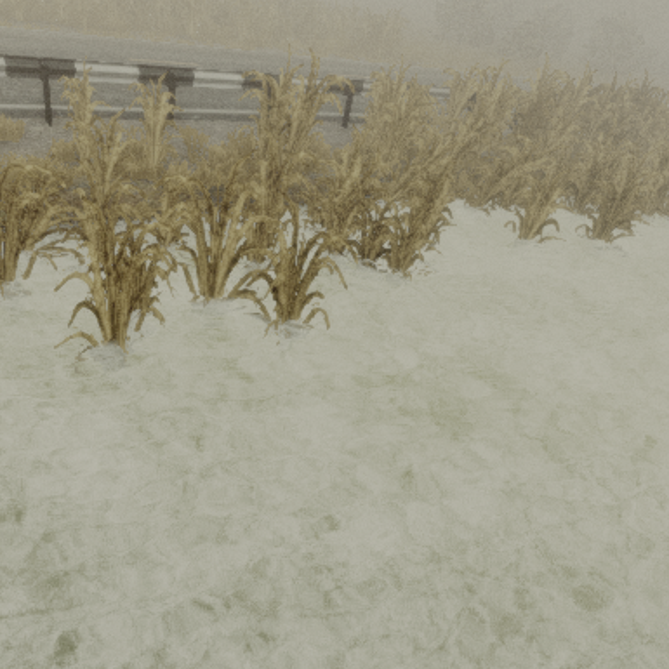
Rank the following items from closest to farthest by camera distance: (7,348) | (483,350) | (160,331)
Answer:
(7,348) < (160,331) < (483,350)

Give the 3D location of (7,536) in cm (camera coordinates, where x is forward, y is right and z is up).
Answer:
(382, -230, -141)

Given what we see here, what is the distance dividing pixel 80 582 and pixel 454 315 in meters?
5.65

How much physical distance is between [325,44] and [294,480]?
69.5 ft

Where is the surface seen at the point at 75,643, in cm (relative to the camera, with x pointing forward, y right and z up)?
(335, -159, -189)

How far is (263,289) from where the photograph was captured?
24.1 ft

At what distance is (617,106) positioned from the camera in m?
13.8

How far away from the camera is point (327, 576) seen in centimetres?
408

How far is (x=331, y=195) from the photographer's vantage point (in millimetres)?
7595

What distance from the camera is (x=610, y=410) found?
260 inches

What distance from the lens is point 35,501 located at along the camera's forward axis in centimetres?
408

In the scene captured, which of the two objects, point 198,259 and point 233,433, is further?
point 198,259

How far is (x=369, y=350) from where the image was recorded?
21.8ft

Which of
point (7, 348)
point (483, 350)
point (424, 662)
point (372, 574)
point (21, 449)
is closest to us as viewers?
point (424, 662)

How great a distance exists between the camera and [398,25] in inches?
969

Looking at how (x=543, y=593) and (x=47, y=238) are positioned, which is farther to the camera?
(x=47, y=238)

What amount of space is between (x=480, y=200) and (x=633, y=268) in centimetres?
325

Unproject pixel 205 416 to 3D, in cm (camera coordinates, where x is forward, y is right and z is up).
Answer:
(518, -122, -77)

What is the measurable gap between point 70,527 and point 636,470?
532cm

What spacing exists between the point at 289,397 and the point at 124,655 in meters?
2.78

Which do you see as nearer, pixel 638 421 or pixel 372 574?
pixel 372 574

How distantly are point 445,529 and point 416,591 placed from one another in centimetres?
68

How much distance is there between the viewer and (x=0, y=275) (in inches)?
207
